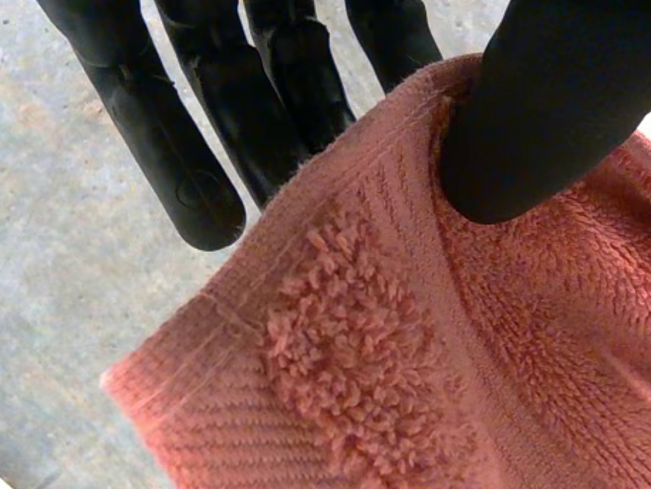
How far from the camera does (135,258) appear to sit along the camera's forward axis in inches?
24.43

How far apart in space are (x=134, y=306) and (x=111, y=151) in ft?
0.56

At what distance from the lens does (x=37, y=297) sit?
598 millimetres

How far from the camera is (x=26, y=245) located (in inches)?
23.29

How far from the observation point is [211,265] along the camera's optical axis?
643mm

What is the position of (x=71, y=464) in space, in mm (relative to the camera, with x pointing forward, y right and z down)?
(620, -274, 238)

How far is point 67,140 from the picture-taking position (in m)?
0.59

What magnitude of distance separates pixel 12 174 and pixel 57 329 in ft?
0.55

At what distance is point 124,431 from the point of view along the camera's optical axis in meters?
0.63

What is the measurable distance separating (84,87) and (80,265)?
0.613 feet

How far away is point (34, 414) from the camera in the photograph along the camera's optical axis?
60.6 centimetres

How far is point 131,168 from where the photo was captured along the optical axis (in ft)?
2.01

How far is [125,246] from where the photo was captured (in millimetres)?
617

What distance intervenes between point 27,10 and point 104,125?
0.13 meters

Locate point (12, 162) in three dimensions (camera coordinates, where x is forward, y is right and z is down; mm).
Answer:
(582, -318, -83)

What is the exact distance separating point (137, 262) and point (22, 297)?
0.12 meters

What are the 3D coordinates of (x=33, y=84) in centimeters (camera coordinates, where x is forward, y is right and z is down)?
(58.2, -29.7, -16.3)
